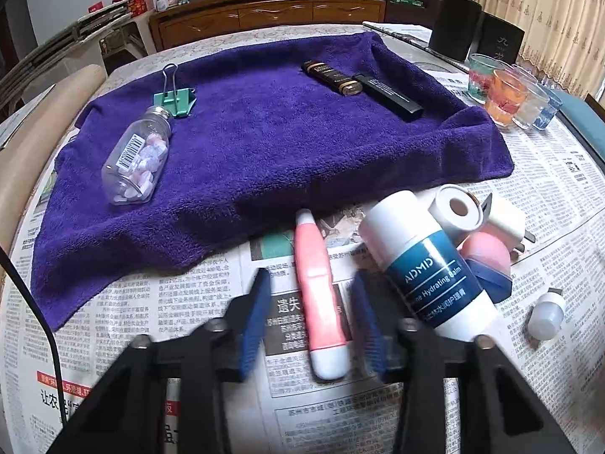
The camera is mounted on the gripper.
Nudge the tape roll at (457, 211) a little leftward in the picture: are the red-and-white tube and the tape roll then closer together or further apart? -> Closer together.
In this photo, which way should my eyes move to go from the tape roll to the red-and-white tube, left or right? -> Left.
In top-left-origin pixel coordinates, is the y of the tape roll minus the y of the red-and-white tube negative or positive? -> Negative.
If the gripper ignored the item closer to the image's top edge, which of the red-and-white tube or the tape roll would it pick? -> The red-and-white tube.
